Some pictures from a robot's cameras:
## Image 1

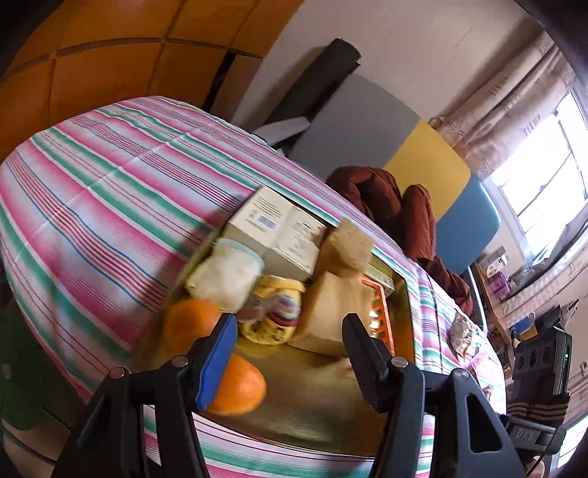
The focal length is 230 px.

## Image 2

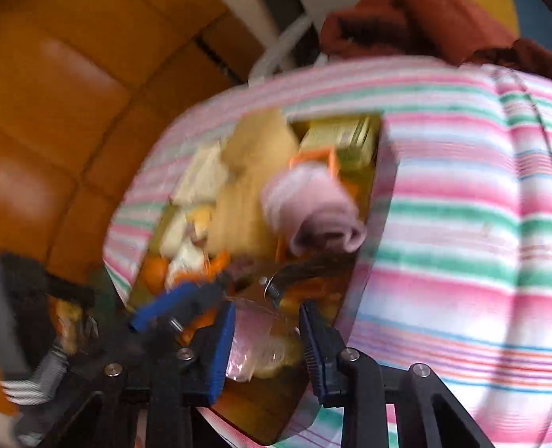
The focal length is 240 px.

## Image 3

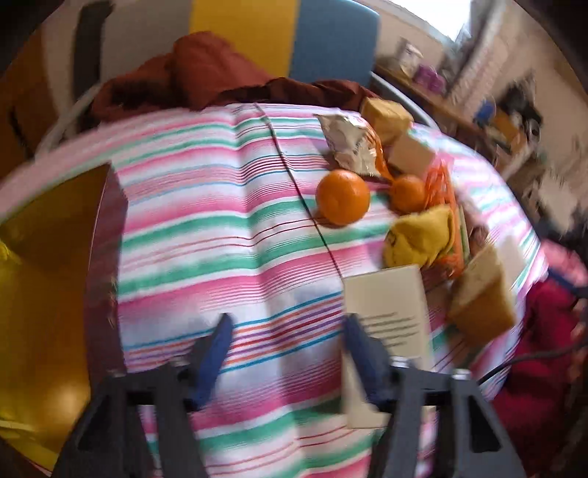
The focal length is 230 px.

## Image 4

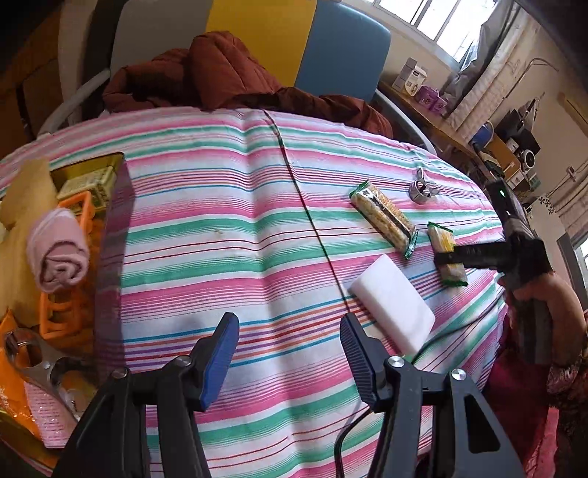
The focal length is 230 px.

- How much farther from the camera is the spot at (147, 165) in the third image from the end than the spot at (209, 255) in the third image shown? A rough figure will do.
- 19 inches
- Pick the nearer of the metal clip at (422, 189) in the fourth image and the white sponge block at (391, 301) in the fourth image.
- the white sponge block
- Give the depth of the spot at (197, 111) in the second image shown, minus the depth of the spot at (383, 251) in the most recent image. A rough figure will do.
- 14 inches
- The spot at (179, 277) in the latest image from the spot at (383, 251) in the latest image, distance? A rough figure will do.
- ~9 inches
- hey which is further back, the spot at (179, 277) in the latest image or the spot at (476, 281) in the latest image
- the spot at (476, 281) in the latest image
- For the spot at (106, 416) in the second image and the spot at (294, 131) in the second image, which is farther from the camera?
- the spot at (294, 131) in the second image
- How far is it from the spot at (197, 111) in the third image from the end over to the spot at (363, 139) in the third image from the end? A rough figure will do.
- ~23 inches
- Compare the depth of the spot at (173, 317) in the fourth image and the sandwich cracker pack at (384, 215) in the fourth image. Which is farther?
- the sandwich cracker pack at (384, 215) in the fourth image
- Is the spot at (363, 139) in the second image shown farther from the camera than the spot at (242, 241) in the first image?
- no
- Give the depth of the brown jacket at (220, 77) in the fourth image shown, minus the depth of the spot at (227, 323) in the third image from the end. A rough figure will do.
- 7 inches
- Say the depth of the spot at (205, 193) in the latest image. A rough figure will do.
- ~9 inches
